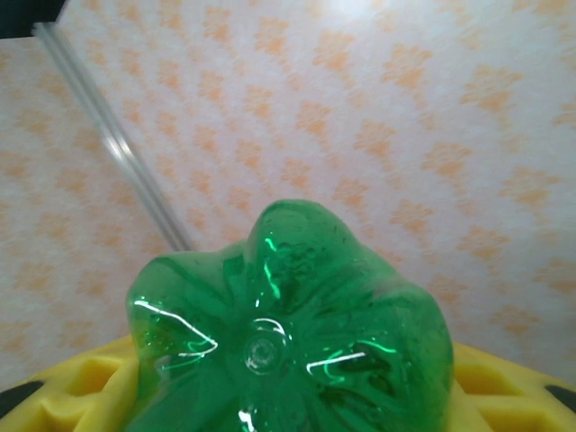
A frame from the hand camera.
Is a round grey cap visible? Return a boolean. false
